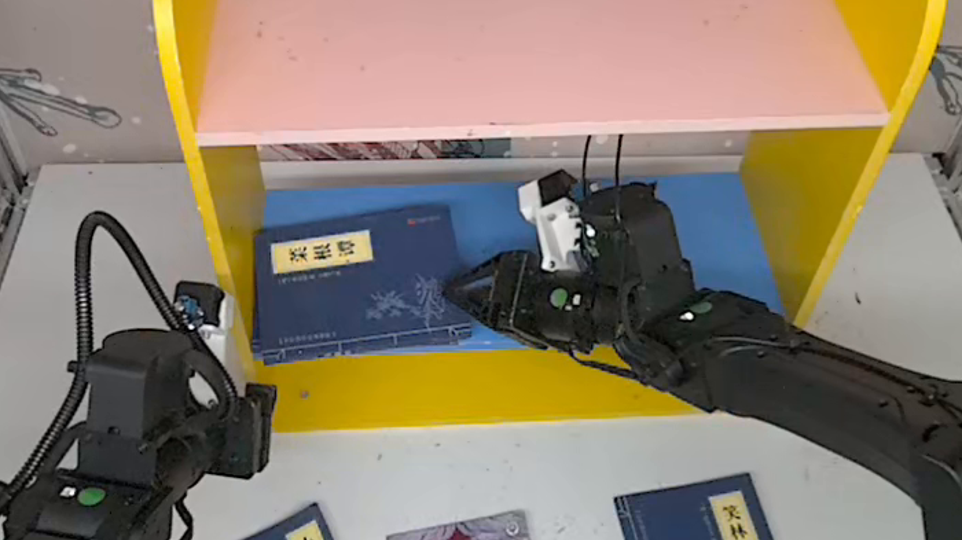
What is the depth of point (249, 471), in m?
0.76
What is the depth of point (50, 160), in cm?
124.7
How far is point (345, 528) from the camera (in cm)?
92.6
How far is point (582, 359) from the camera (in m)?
0.81
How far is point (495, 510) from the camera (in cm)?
93.7
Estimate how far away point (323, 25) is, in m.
0.77
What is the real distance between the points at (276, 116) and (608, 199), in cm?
25.1
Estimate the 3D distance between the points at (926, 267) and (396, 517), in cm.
66.7
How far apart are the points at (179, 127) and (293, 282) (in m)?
0.26
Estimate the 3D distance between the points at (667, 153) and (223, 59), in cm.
67.8
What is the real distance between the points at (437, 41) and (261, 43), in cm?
13.3
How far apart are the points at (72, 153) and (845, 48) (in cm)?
90.8
